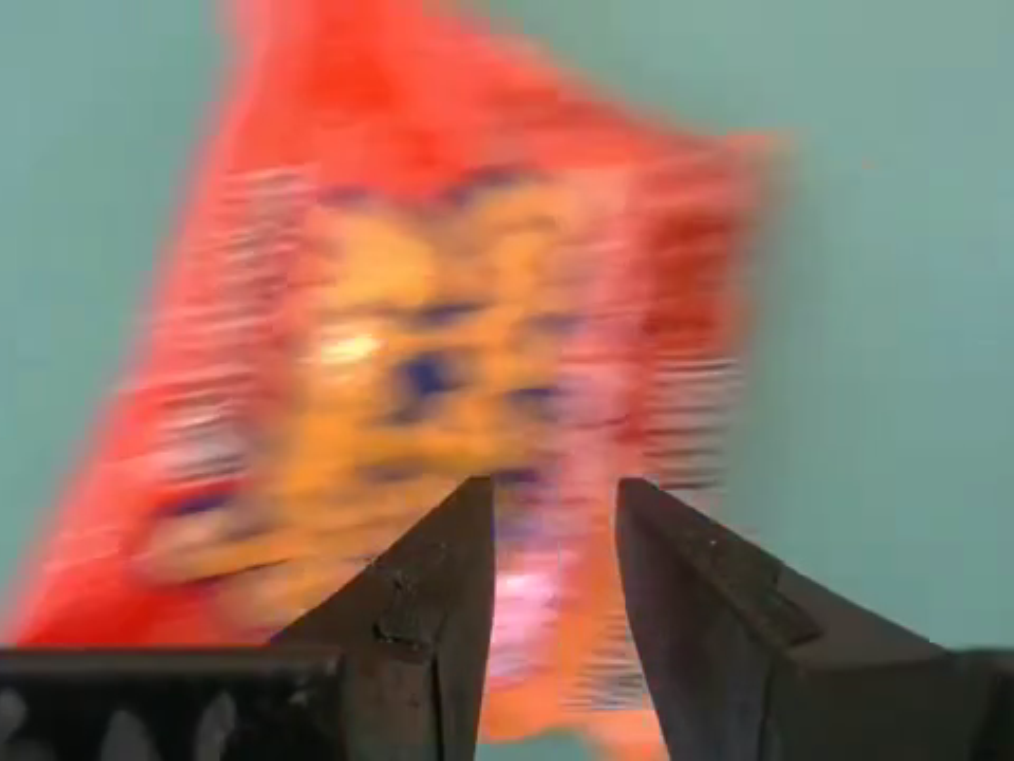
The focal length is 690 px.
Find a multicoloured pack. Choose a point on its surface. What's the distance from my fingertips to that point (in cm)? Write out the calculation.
Where the fingertips would meet: at (559, 506), depth ~ 11.0 cm
Multicoloured pack: at (444, 307), depth ~ 15.8 cm
Ahead = object depth - fingertip depth = 15.8 - 11.0 = 4.8 cm
Right of the fingertips ~ -2.2 cm
Down from the fingertips ~ -3.7 cm
Straight-line distance = sqrt(ahead**2 + right**2 + down**2) = sqrt(4.8**2 + (-2.2)**2 + (-3.7)**2) = 6.4 cm
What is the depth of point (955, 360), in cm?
17.7
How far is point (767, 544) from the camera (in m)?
0.16
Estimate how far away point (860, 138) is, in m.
0.18
